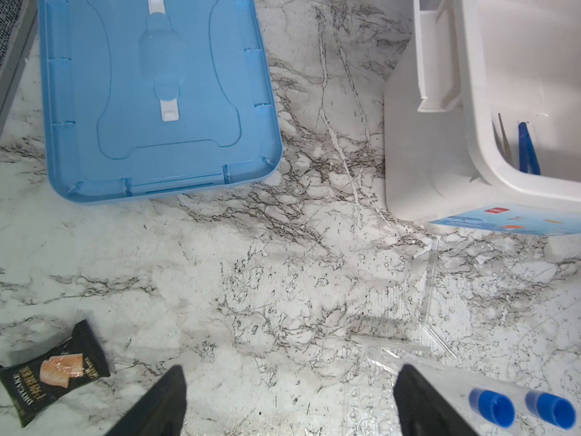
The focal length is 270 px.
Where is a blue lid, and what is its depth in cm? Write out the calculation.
Position in the image: (161, 117)
Opposite edges: (43, 88), (269, 74)
Size in pixels = sqrt((269 - 43)^2 + (88 - 74)^2) = 226 px
Physical size: about 25.2 cm
Depth = focal length * physical size / size in pixels = 270 * 25.2 / 226 = 30.1 cm
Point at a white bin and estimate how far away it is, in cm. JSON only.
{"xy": [546, 48], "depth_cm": 32.8}
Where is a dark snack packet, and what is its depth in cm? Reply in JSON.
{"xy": [35, 381], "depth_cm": 23.4}
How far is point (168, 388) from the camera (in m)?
0.080
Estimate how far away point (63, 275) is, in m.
0.276
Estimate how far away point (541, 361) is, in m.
0.343
